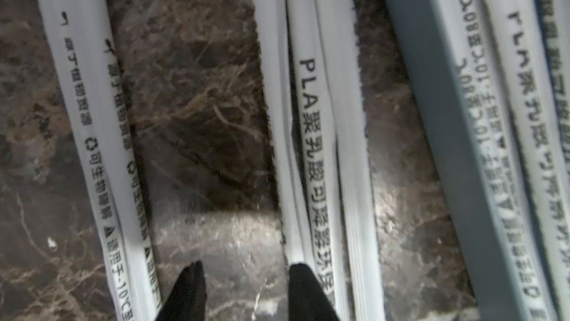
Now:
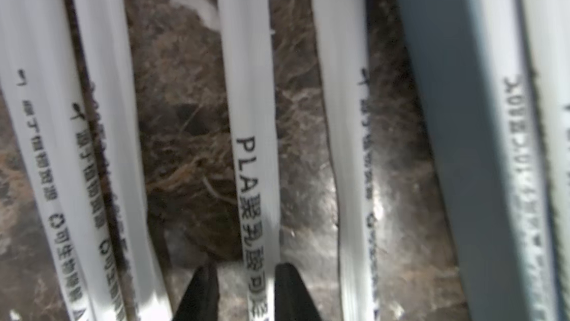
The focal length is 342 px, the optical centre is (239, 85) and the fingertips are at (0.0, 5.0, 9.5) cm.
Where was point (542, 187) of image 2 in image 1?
[500, 93]
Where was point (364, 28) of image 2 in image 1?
out of view
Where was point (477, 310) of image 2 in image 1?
[458, 220]
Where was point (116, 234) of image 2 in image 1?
[140, 159]
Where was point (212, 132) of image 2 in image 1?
[220, 64]
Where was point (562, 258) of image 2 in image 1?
[524, 157]
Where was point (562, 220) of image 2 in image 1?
[519, 119]
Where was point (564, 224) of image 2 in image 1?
[521, 122]
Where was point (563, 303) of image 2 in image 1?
[531, 202]
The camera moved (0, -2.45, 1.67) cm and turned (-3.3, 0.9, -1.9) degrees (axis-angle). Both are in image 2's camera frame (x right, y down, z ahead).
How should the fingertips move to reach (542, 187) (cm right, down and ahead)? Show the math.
Same point in image 1: (500, 93)
Lens distortion: small
With the camera's turn undone = (500, 93) rotated by (3.3, -0.9, 1.9) degrees = (491, 82)
Shift in y = 82 - 187 = -105 px
Pixels from centre = 82 - 85 = -3 px
Depth = (focal length × move down - pixels from centre × move ahead) / shift = (342 × (-2.45) - (-3) × 1.67) / (-105) = (-837.9 - (-5.01)) / (-105) = -832.89 / (-105) = 7.9 cm
Right of the camera ≈ 7.0 cm
Down from the camera ≈ 2.2 cm
From the fingertips = (right, down, depth) - fingertips = (7.0, 2.2, 7.9) - (0.0, 5.0, 9.5) = (7.0, -2.8, -1.6) cm
Between the fingers? no
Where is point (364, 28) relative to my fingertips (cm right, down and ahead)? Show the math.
Same point in image 1: out of view, so can't triangulate
Estimated depth ≈ 8.4 cm
Right of the camera = (x - centre x) × depth / focal length = (364 - 239) × 8.4 / 342 = 3.1 cm
Down from the camera = (y - centre y) × depth / focal length = (28 - 85) × 8.4 / 342 = -1.4 cm
From the fingertips = (right, down, depth) - fingertips = (3.1, -1.4, 8.4) - (0.0, 5.0, 9.5) = (3.1, -6.4, -1.1) cm
Between the fingers? no
